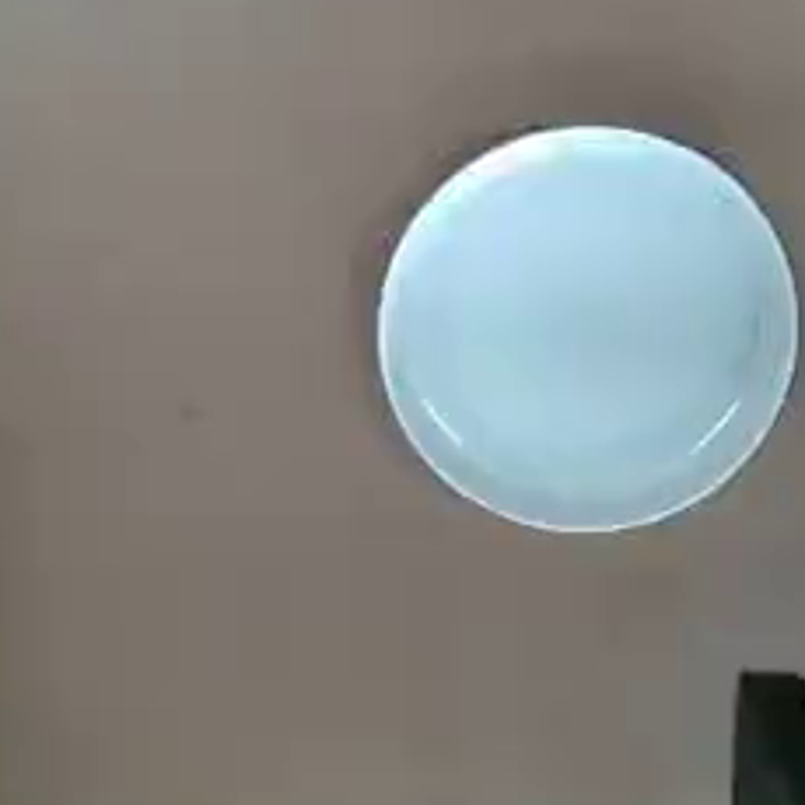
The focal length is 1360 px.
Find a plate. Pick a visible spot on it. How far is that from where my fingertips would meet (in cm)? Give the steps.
Where the fingertips would meet: pixel (343, 691), depth ≈ 15.6 cm
Plate: pixel (586, 299), depth ≈ 61.3 cm
Forward = object depth − fingertip depth = 61.3 − 15.6 = 45.7 cm
Right of the fingertips ≈ 8.5 cm
Down from the fingertips ≈ -2.9 cm
Total distance = √(forward² + right² + down²) = √(45.7² + 8.5² + (-2.9)²) = 46.6 cm
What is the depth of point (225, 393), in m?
0.631
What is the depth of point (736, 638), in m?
0.649
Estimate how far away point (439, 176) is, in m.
0.610
